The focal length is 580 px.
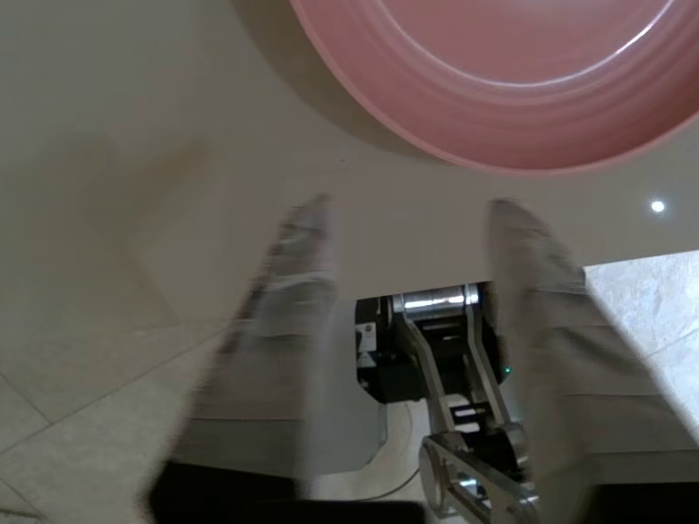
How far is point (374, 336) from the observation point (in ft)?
3.588

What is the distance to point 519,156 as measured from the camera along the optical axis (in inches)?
8.45

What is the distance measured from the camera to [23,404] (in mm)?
1285

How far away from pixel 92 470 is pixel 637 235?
1431mm

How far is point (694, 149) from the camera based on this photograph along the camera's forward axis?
25.5cm

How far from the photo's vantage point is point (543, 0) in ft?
0.708

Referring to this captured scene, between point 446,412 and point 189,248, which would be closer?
point 189,248

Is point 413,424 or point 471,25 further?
point 413,424

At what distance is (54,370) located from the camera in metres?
1.261

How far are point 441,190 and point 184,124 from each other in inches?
4.14

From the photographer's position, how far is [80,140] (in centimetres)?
21.1

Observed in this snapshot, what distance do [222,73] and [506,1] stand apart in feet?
0.356

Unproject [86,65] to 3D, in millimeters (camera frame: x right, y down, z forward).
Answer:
(-91, -68, 201)

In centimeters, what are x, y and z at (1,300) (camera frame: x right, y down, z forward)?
(-13.7, 1.5, 23.0)

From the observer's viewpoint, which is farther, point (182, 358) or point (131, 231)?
point (182, 358)

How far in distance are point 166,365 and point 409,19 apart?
1.211 m

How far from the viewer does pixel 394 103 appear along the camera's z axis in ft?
0.669
